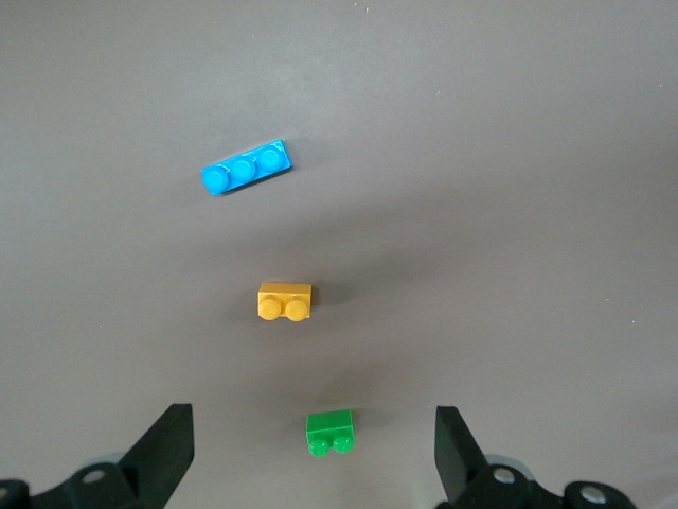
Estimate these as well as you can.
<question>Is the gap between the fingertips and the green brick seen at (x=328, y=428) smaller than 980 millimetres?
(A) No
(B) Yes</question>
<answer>B</answer>
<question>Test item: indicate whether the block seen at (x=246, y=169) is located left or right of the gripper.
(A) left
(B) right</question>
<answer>A</answer>
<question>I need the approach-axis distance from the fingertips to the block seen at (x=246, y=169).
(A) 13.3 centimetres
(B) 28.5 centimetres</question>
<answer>B</answer>
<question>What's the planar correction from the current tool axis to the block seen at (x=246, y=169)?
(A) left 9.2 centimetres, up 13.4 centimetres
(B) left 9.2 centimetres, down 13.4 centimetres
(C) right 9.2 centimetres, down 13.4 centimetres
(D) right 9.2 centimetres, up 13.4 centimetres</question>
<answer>A</answer>
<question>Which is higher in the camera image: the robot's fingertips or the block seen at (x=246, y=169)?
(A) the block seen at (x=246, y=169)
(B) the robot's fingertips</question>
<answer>A</answer>
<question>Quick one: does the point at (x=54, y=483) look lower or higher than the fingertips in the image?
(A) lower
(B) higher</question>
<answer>A</answer>
